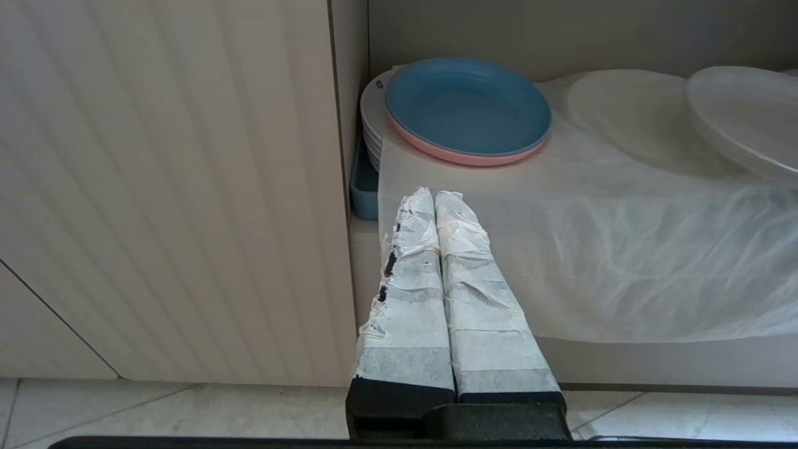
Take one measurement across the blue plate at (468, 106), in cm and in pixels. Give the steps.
True size ≈ 18.9 cm
Opposite edges: (388, 85), (549, 127)
Size in the image = √((549 - 388)² + (127 - 85)²) = 166 px
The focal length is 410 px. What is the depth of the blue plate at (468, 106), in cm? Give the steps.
Depth = focal length · true size / size in the image = 410 · 18.9 / 166 = 46.7 cm
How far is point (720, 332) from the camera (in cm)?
52.0
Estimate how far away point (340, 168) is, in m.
0.351
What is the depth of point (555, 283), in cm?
47.1
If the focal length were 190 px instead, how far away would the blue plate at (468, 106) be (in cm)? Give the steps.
Depth = focal length · true size / size in the image = 190 · 18.9 / 166 = 21.6 cm
